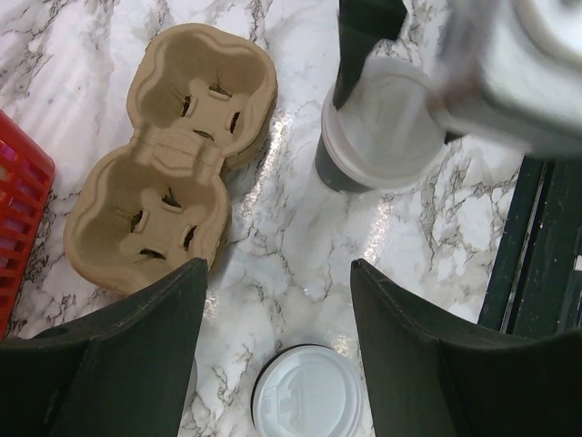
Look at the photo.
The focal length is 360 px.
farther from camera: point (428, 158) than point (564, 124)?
Yes
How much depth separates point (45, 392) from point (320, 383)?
Depth difference is 243 mm.
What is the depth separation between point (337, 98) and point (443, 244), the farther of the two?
Roughly 141 mm.
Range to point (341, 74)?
It's roughly 181 mm from the lens.
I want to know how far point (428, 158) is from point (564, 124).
It's about 174 mm.
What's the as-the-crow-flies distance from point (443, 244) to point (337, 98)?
Roughly 208 mm.
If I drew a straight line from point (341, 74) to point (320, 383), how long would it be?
I'd say 241 mm.
